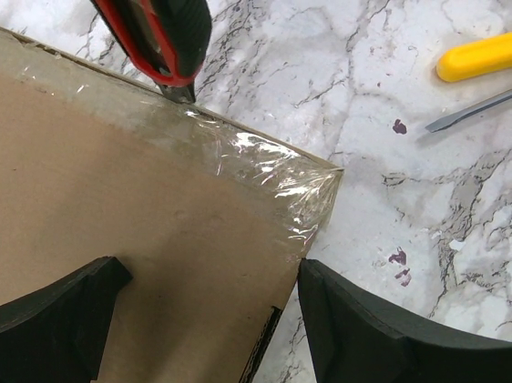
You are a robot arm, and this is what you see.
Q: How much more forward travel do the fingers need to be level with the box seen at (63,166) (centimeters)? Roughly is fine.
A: 4cm
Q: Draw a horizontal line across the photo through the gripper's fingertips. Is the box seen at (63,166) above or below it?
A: above
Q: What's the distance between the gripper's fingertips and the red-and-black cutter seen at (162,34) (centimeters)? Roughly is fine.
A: 9cm
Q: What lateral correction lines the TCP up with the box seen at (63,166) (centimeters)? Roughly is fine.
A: left 6cm
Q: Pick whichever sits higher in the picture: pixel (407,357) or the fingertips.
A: the fingertips
